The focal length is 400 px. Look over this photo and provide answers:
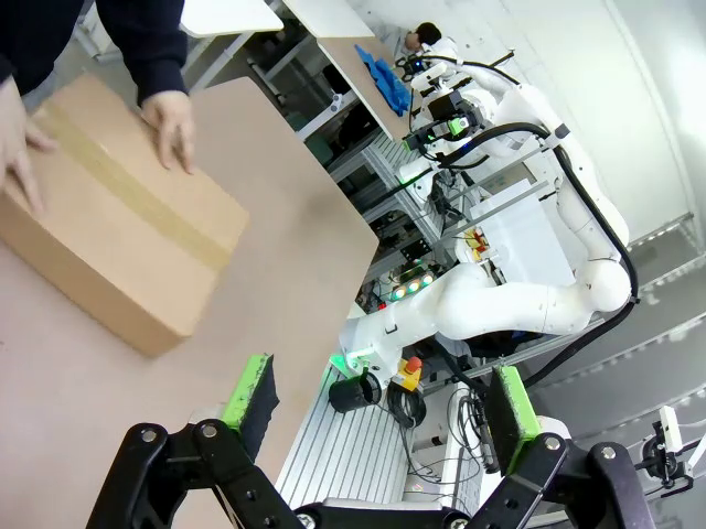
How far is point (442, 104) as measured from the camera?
68.8cm

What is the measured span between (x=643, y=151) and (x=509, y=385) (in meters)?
3.86

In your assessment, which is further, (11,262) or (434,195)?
(434,195)

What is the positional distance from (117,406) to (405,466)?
0.85 metres

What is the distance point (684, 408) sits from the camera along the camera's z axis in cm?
198.9

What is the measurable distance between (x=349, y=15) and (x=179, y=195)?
223.2cm

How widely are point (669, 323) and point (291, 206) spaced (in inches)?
126.17

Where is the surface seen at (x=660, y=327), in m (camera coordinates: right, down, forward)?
(2.505, 0.468, 2.562)

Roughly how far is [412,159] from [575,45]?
1946 millimetres

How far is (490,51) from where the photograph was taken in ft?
9.00

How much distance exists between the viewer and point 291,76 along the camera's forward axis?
2890mm

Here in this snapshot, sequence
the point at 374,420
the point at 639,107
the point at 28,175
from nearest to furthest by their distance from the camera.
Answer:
the point at 28,175 → the point at 374,420 → the point at 639,107

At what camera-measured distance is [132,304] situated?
0.41 meters

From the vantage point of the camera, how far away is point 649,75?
2.41m

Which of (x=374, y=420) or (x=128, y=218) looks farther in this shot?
(x=374, y=420)

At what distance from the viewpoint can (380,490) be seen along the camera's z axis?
921mm

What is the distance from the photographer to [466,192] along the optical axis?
248.7 cm

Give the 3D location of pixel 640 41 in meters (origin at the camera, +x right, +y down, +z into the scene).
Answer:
(2.312, -1.847, 2.225)

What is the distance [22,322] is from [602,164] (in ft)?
12.67

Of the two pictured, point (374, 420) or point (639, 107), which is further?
point (639, 107)

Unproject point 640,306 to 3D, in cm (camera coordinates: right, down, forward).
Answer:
(248.7, 31.5, 283.3)

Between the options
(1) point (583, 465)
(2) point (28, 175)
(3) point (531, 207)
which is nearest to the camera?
(1) point (583, 465)

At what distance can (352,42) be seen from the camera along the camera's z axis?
75.36 inches
